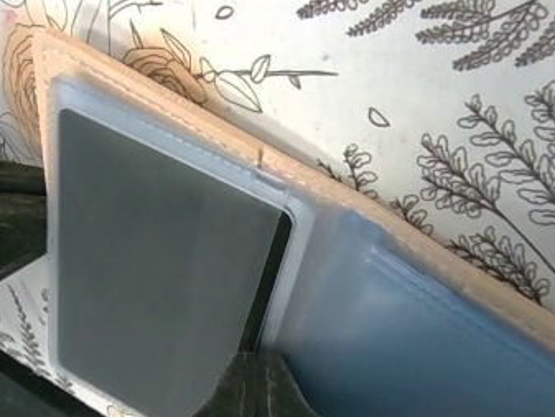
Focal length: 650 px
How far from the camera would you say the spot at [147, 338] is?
approximately 16.0cm
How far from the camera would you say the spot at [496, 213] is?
approximately 10.5cm
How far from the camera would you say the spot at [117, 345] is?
approximately 16.8cm
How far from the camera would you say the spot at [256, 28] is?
approximately 12.1cm
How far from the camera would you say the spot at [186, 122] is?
approximately 13.0cm
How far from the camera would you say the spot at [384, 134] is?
approximately 11.2cm
